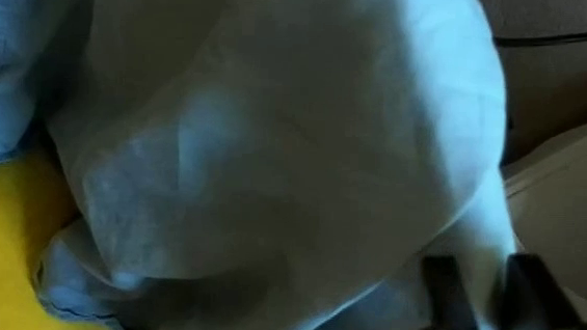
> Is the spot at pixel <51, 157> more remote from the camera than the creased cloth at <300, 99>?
yes
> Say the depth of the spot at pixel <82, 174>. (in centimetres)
Roughly 29.4 cm.
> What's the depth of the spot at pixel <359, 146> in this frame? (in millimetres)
Roughly 169 mm.
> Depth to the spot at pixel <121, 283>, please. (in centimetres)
Looks like 31.1 cm.
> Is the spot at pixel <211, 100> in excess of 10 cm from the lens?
yes
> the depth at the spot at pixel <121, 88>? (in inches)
11.1 in or so.
